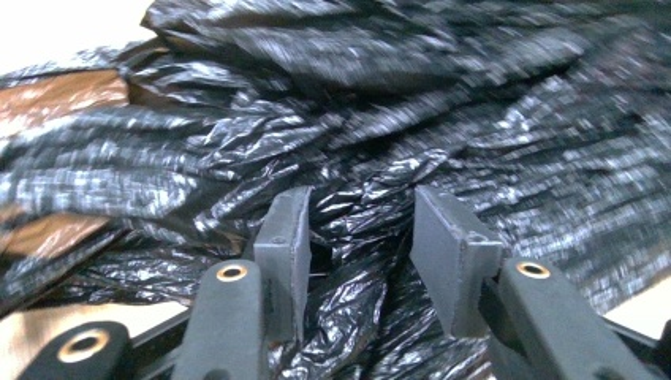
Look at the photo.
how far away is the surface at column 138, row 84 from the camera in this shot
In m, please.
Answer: About 0.134 metres.
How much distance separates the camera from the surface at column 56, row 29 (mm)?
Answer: Around 194 millimetres.
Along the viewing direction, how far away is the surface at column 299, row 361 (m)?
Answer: It's roughly 0.087 metres from the lens.
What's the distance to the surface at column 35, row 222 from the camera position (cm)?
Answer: About 9.9 centimetres from the camera.
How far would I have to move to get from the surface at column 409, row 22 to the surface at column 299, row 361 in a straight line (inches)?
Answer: Roughly 5.5 inches.
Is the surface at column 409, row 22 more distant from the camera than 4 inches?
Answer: Yes
